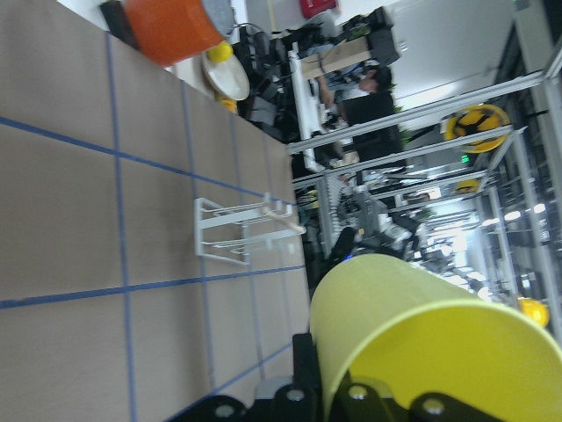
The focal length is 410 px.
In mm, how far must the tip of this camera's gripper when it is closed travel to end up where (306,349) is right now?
19

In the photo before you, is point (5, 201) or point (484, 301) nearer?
point (484, 301)

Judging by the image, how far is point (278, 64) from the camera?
1497 millimetres

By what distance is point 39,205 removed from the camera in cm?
56.0

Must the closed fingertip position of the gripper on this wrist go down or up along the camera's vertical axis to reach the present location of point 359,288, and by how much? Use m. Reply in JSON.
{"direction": "up", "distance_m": 0.029}

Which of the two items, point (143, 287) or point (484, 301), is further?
point (143, 287)

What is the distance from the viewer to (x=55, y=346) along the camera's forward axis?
541mm

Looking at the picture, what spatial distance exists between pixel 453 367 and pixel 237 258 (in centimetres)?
92.5

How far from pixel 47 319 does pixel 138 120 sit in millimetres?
413

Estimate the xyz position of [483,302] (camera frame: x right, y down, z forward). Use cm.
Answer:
(6.1, 2.7, 12.3)

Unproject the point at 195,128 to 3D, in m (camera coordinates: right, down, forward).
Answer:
(-0.216, -0.205, 0.998)

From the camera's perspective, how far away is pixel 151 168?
2.646ft

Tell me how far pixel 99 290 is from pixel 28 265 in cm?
12.3

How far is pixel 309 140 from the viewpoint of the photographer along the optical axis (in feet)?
5.189

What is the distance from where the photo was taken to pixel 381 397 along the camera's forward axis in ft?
0.381

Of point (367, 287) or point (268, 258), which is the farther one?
point (268, 258)

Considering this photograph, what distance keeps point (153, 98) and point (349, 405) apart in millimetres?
856

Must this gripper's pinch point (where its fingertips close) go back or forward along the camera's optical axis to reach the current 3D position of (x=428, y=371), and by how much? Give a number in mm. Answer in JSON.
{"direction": "forward", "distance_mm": 21}

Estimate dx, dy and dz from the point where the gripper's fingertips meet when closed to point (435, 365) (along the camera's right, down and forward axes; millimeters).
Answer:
(55, 10, 20)

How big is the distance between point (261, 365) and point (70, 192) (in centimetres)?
69.7

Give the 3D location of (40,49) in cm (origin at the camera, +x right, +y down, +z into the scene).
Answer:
(-36.7, -24.7, 61.4)

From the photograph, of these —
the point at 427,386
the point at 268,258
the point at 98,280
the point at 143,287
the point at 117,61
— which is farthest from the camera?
the point at 268,258

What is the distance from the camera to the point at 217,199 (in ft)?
3.382

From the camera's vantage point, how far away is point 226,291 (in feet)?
3.248

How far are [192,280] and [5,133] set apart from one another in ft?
1.477

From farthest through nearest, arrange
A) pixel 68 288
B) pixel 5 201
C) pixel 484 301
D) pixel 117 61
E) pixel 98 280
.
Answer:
pixel 117 61
pixel 98 280
pixel 68 288
pixel 5 201
pixel 484 301

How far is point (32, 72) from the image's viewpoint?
0.592 metres
